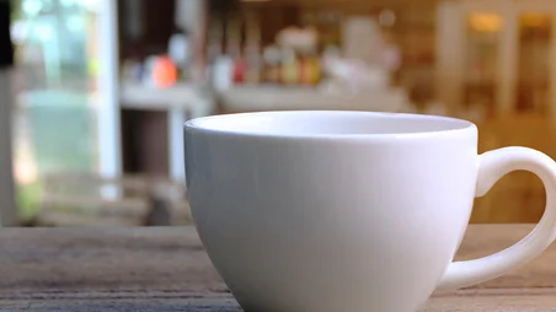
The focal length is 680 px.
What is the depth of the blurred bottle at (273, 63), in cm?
431.2
